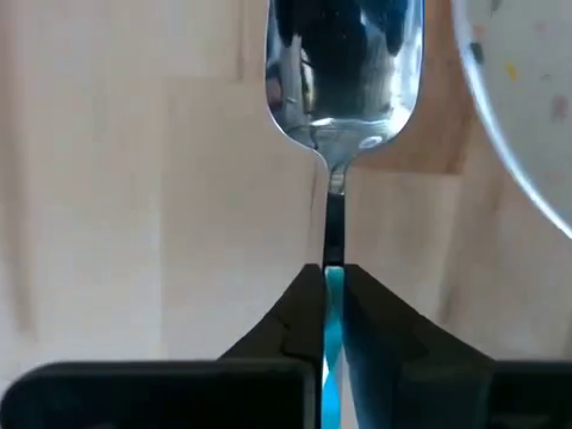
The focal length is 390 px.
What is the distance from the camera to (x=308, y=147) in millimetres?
103

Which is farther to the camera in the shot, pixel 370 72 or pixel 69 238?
pixel 69 238

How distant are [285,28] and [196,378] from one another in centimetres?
8.7

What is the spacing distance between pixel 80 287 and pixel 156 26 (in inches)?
3.26

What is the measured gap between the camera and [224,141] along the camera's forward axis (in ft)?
0.368

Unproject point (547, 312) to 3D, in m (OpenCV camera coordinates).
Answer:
(0.082, 0.031, 0.116)

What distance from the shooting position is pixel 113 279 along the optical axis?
0.407 ft

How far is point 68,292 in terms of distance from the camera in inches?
4.97

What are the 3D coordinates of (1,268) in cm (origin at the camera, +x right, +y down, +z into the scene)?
(-9.1, 1.7, 12.6)

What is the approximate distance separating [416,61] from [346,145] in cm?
2.8

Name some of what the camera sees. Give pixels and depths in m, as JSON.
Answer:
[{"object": "silver spoon", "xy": [339, 73], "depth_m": 0.097}]

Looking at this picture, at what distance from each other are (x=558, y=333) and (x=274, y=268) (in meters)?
0.092

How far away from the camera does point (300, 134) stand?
102 mm

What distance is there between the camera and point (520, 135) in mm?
105

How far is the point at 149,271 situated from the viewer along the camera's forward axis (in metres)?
0.123

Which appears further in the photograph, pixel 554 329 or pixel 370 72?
pixel 554 329

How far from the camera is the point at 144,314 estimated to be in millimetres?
126
